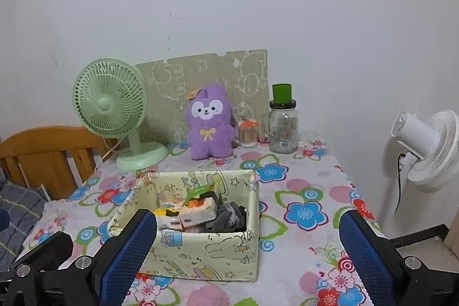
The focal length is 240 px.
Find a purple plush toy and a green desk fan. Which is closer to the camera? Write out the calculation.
Purple plush toy: pixel (211, 136), depth ≈ 64.4 cm
Green desk fan: pixel (109, 88), depth ≈ 50.4 cm
Depths: 50.4 < 64.4
Answer: green desk fan
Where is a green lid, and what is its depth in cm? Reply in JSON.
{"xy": [282, 92], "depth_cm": 60.0}
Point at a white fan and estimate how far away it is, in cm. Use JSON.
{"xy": [438, 145], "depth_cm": 56.9}
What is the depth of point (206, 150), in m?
0.652
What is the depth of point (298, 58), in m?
0.694
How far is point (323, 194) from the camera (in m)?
0.464
